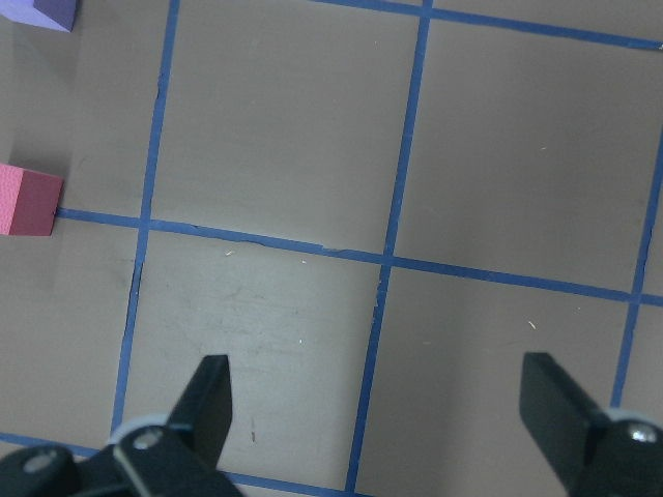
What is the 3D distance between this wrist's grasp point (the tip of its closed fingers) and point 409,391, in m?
0.334

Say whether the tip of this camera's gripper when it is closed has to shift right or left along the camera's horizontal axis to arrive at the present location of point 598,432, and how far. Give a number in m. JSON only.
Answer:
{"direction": "right", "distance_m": 0.045}

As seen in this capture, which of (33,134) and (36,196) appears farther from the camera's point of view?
(33,134)

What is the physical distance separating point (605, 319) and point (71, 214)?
528mm

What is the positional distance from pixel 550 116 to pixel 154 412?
480 mm

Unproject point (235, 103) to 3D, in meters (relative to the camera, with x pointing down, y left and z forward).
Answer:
(-0.139, 0.100, 0.465)

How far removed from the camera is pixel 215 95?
18.34 inches

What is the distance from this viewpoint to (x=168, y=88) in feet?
1.531

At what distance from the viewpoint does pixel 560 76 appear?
0.455 m

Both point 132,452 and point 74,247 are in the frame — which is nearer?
point 132,452

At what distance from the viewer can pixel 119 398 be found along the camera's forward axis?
1.578 ft

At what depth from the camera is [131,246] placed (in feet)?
1.556

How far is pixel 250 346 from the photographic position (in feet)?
1.559

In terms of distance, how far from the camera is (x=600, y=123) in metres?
0.456

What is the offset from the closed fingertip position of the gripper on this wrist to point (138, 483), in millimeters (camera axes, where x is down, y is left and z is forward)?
(3, 47, -74)

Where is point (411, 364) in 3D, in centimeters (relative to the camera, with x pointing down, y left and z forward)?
(11.5, -7.0, 47.1)

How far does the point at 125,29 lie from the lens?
466 mm

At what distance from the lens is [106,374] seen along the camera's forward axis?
0.480 m

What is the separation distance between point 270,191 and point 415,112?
0.517 ft

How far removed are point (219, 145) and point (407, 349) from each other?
10.59 inches

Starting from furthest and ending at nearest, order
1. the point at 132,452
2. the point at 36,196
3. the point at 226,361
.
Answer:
the point at 36,196 > the point at 226,361 > the point at 132,452

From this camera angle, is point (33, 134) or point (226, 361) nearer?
point (226, 361)

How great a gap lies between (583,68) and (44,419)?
62.8 cm

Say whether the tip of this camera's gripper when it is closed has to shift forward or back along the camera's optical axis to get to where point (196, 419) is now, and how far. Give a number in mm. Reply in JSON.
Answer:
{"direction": "back", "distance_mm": 50}

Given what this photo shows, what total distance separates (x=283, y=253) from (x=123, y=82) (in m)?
0.226

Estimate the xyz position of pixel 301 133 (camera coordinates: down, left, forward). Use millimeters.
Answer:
(-110, 36, 465)

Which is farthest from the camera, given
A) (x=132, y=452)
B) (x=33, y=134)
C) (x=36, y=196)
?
(x=33, y=134)
